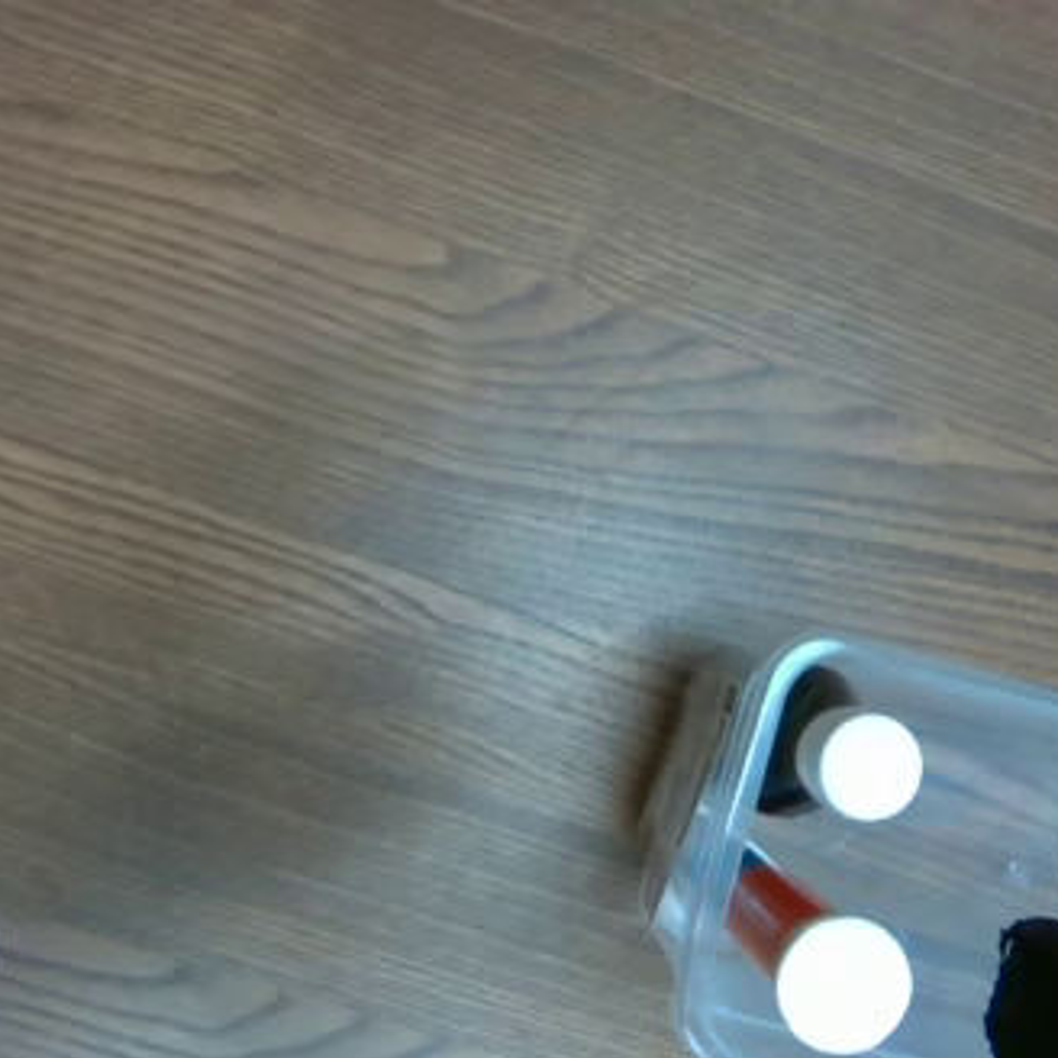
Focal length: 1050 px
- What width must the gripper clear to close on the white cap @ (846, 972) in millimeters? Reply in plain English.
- 35 millimetres, roughly.
